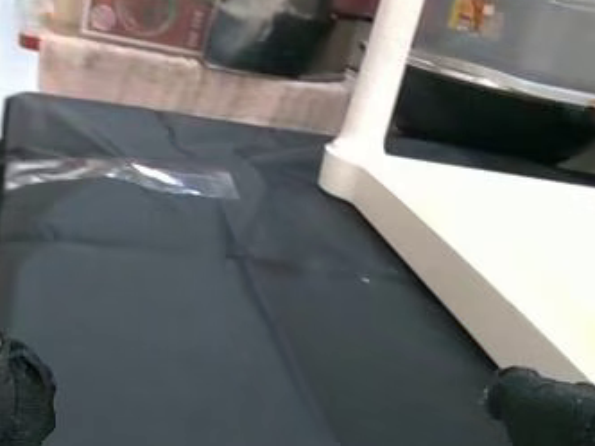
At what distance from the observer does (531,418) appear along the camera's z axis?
0.09 meters

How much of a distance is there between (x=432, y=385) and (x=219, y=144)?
385 millimetres

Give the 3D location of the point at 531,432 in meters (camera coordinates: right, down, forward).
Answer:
(0.030, 0.027, 0.093)

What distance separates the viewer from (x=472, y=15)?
37.70 inches

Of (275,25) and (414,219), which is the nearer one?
(414,219)

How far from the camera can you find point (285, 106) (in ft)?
3.80

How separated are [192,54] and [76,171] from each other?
0.62 metres

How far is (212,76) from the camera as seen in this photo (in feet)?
3.64

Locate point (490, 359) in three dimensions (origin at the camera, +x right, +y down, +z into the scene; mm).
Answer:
(111, 80, 424)

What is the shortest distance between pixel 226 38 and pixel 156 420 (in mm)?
883

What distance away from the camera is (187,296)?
40.1cm

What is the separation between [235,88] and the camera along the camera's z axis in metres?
1.12

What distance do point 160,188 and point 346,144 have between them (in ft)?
0.64

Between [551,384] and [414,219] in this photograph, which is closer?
[551,384]

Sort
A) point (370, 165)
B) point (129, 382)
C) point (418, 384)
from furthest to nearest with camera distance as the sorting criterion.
point (370, 165)
point (418, 384)
point (129, 382)

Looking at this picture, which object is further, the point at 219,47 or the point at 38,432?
the point at 219,47

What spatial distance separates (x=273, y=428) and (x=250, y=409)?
1.6cm

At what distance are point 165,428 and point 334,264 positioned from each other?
0.23 meters

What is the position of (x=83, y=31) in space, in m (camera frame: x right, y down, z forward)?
(-0.317, -0.280, 1.075)

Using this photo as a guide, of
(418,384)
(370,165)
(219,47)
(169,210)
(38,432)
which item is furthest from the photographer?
(219,47)

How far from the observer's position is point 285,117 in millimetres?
1162

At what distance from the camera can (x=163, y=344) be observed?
35.0cm

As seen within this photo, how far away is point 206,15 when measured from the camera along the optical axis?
1.10 meters
